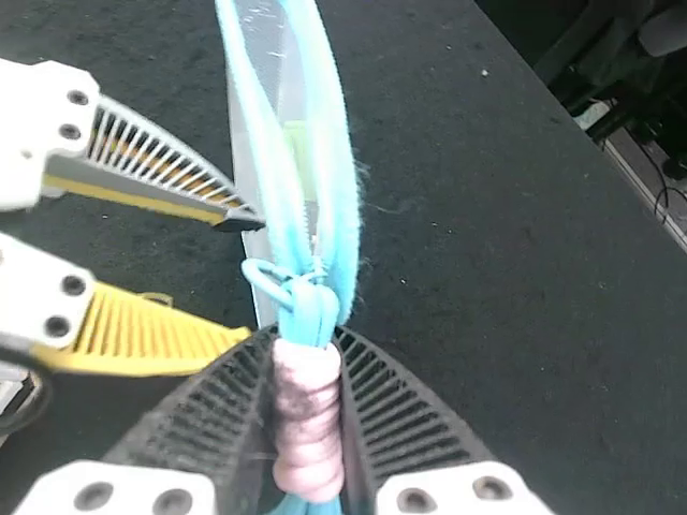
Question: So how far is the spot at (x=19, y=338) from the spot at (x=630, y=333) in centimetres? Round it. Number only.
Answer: 43

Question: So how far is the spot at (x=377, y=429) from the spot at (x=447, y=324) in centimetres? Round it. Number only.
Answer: 28

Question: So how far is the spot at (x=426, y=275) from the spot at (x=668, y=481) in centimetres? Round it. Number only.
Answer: 24

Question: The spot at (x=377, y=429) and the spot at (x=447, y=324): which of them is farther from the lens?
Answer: spot at (x=447, y=324)

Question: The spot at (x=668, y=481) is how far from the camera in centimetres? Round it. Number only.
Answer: 36

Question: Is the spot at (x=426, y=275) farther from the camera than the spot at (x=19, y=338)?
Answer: yep

